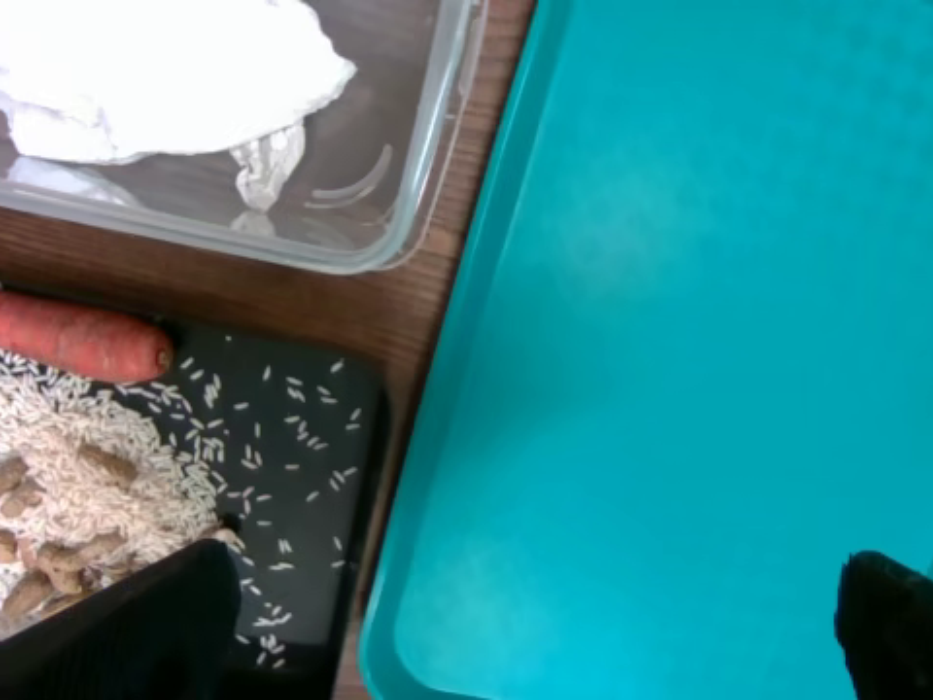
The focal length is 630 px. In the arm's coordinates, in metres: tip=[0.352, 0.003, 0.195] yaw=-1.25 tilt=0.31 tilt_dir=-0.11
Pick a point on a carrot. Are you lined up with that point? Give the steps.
Carrot: at (96, 343)
Where the gripper would land: (482, 348)
Offset right in the picture ≈ -0.151 m
Offset up in the picture ≈ 0.009 m
Picture right, in the arm's axes = (cos(yaw), sin(yaw)) = (cos(-1.25), sin(-1.25)) = (0.315, -0.949)
Picture up, in the arm's axes = (-sin(yaw), cos(yaw)) = (0.949, 0.315)
Move = offset right × picture right + offset up × picture up = -0.151 × (0.315, -0.949) + 0.009 × (0.949, 0.315) = (-0.039, 0.146) m
Goal = tip + move = (0.352, 0.003) + (-0.039, 0.146) = (0.313, 0.149) m
Length of the move = √((-0.039)² + 0.146²) = 0.151 m
Lined up (within 0.02 m)? 0.151 ≥ 0.02, so no
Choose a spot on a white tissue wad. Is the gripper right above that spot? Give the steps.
White tissue wad: at (121, 80)
Where the gripper would land: (482, 348)
Offset right in the picture ≈ -0.127 m
Offset up in the picture ≈ 0.104 m
Picture right, in the arm's axes = (cos(yaw), sin(yaw)) = (cos(-1.25), sin(-1.25)) = (0.315, -0.949)
Picture up, in the arm's axes = (-sin(yaw), cos(yaw)) = (0.949, 0.315)
Move = offset right × picture right + offset up × picture up = -0.127 × (0.315, -0.949) + 0.104 × (0.949, 0.315) = (0.059, 0.153) m
Goal = tip + move = (0.352, 0.003) + (0.059, 0.153) = (0.411, 0.156) m
Length of the move = √(0.059² + 0.153²) = 0.164 m
Lined up (within 0.02 m)? 0.164 ≥ 0.02, so no
